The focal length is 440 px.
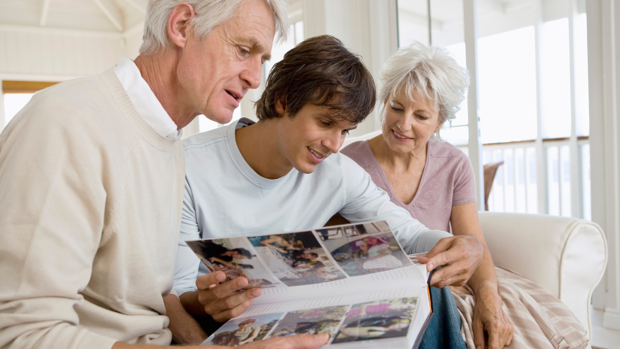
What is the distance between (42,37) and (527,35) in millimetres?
6779

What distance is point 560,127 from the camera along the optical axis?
386cm

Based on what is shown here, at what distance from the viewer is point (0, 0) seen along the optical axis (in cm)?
653

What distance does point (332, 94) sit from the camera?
43.3 inches

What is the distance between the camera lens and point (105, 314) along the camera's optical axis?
0.73 m

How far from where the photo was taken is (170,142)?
840 mm

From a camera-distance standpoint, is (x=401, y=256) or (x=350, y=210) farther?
(x=350, y=210)

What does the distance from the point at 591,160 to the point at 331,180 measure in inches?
71.0

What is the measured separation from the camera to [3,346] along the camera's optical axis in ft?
1.90

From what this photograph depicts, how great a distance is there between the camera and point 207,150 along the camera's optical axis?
3.95 feet

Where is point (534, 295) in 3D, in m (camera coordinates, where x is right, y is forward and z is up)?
(0.63, 1.24, -0.34)

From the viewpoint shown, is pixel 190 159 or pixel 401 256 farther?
pixel 190 159

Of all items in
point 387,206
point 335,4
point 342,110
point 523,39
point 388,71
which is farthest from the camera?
point 523,39

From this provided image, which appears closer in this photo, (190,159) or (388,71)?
(190,159)

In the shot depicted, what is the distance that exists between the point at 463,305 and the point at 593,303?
6.53 feet

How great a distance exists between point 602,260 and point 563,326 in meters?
0.35

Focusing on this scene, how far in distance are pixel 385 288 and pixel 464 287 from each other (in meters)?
0.60

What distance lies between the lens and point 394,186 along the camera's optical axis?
1.67 metres

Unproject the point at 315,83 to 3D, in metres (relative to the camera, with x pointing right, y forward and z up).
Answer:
(0.01, 1.10, 0.23)

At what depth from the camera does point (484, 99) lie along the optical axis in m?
4.15

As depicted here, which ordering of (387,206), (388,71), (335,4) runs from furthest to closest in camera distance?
(335,4) → (388,71) → (387,206)

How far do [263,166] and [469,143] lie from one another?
6.33 feet

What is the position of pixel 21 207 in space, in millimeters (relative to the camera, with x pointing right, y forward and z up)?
(-380, 583, -43)
